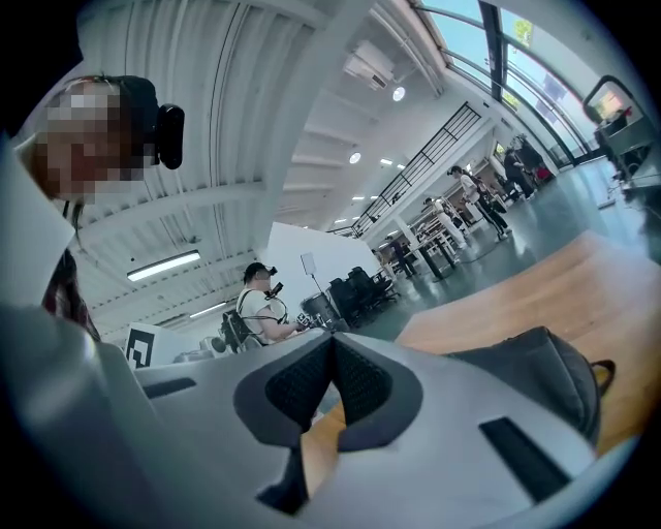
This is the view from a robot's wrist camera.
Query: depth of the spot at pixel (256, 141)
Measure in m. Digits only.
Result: 1.387
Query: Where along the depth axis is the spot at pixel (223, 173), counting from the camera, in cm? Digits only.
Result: 148.7
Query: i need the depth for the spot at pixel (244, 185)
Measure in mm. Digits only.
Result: 1771
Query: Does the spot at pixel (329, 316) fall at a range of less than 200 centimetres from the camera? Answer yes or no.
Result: no
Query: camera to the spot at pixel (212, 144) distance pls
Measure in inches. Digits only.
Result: 43.8
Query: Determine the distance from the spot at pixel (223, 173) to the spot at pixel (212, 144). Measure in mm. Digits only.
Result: 407
